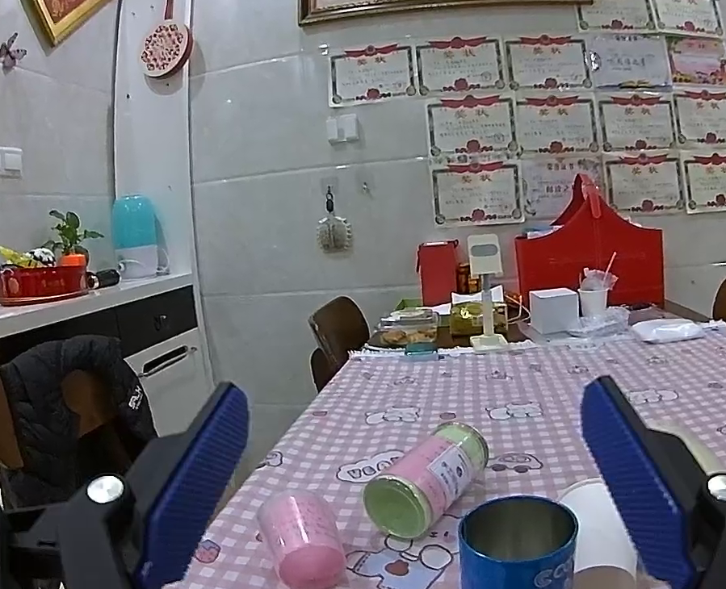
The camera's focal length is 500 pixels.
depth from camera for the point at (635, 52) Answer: approx. 4.2 feet
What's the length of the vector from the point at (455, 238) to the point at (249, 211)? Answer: approx. 2.2 feet
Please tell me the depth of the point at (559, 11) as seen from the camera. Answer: approx. 4.3 feet
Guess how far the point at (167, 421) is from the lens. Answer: approx. 4.8 feet
